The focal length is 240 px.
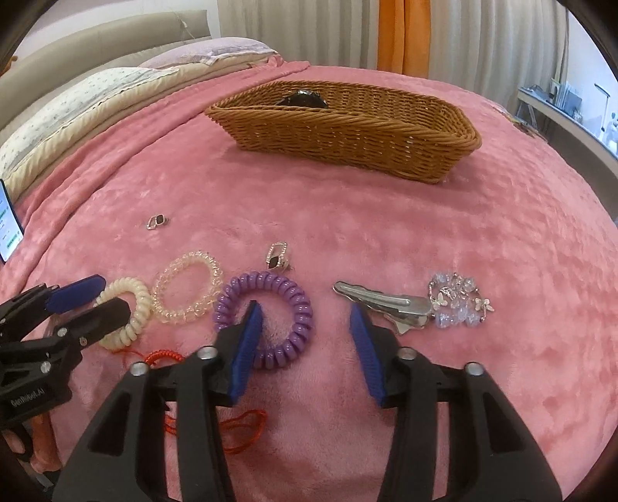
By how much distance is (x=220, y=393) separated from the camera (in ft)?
0.197

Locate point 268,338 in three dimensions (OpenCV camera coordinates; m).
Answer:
(-0.020, 0.044, 0.113)

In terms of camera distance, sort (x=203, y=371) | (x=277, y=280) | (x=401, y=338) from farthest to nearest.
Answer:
(x=277, y=280)
(x=401, y=338)
(x=203, y=371)

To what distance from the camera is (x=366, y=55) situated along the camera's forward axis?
1.357m

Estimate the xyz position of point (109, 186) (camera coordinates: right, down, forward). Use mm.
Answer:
(-283, -92, 241)

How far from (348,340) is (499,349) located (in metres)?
0.092

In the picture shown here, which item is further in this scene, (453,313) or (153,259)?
(153,259)

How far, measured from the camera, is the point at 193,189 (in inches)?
8.24

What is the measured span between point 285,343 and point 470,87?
222.9cm

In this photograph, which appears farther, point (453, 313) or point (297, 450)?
point (453, 313)

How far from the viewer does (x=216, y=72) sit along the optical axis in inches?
26.75

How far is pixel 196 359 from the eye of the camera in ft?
0.227

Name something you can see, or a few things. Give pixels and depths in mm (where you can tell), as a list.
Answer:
- clear coil band [187,288]
- cream coil band [143,305]
- phone [7,228]
- crystal bracelet [457,304]
- wicker basket [347,123]: 169 mm
- purple coil band [267,320]

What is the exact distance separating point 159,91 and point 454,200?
77.1 cm

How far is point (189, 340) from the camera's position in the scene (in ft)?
0.364

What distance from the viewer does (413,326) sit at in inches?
4.45

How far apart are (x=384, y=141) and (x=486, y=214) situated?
0.380 feet

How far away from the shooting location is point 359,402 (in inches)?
3.51
